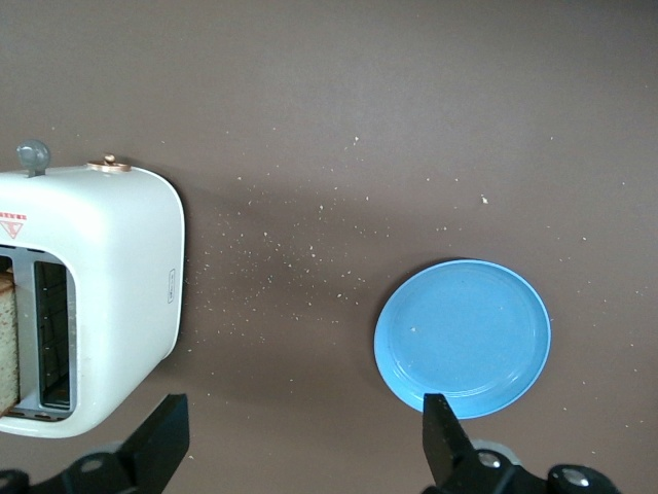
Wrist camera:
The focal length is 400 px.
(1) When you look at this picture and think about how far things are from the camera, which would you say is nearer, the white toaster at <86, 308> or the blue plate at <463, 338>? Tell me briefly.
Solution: Closer: the white toaster
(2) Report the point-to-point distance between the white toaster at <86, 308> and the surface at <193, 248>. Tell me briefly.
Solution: Somewhere around 0.164 meters.
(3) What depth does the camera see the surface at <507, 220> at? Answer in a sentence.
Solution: Its depth is about 0.438 meters.
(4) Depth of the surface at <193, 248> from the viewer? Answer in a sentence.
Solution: The depth is 0.458 meters.
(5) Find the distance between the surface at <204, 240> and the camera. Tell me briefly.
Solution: 0.455 meters.
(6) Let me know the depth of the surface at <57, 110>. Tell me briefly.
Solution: Roughly 0.425 meters.
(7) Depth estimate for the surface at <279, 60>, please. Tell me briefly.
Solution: Approximately 0.406 meters.
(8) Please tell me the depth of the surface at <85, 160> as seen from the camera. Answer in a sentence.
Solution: The camera is 0.436 meters from the surface at <85, 160>.
